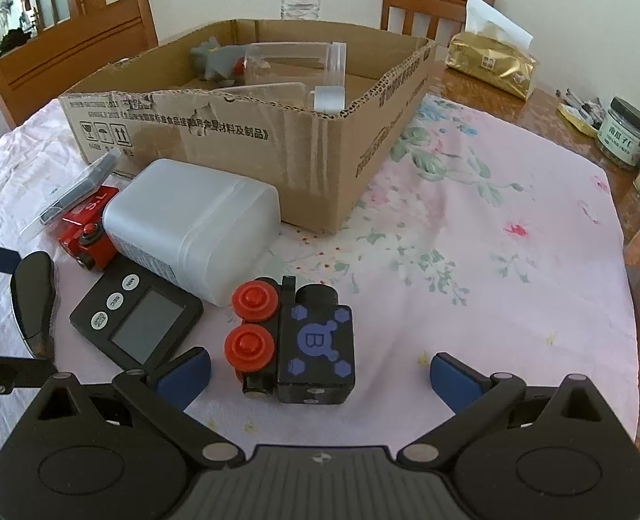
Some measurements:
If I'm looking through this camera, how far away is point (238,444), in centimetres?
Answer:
Around 12.4 cm.
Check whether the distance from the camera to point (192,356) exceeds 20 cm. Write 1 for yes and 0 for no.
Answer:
0
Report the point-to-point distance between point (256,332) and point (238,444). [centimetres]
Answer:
Around 5.0 cm.
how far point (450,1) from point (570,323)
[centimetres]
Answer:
Around 116.6 cm.
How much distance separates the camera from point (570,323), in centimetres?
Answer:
Around 16.0 cm.
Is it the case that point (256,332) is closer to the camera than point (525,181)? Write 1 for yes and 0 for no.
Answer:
1
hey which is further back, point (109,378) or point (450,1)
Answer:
Point (450,1).
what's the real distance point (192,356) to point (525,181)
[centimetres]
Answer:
Around 27.7 cm.
